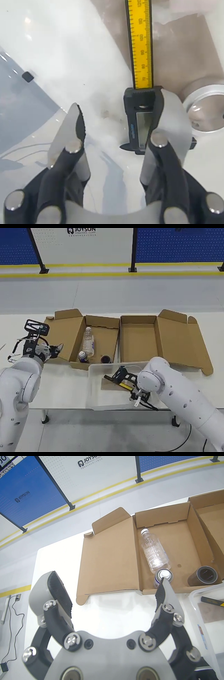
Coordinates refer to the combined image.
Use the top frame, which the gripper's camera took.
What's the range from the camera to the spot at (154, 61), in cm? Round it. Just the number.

12

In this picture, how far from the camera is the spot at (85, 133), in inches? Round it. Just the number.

7

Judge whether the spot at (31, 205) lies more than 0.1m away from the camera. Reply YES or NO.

NO.

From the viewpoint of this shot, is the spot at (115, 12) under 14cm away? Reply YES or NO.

YES.

